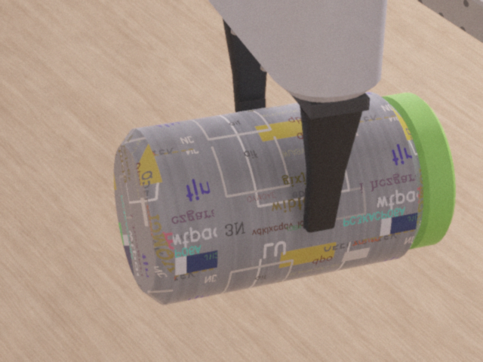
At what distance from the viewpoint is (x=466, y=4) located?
89.4 centimetres

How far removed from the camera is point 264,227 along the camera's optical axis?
53.3 cm

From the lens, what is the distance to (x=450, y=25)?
2.483 meters

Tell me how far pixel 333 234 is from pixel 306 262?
17 millimetres

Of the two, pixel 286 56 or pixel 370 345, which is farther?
pixel 370 345

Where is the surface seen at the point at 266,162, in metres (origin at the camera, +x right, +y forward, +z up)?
(0.010, 0.535, 0.007)

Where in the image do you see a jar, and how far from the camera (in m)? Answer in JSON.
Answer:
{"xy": [251, 194], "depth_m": 0.530}

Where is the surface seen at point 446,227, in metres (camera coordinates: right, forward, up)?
(0.086, 0.570, -0.020)

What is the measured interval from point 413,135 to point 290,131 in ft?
0.175

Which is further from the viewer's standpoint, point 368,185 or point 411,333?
point 411,333

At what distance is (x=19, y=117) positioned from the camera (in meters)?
2.279

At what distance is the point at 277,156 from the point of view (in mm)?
537

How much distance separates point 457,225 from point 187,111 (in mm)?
510

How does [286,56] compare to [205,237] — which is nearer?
[286,56]

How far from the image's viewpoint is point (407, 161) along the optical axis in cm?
55.1

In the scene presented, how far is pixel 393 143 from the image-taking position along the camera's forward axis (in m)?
0.551

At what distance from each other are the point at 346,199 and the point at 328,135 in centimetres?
4.7

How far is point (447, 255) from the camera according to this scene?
202.2 cm
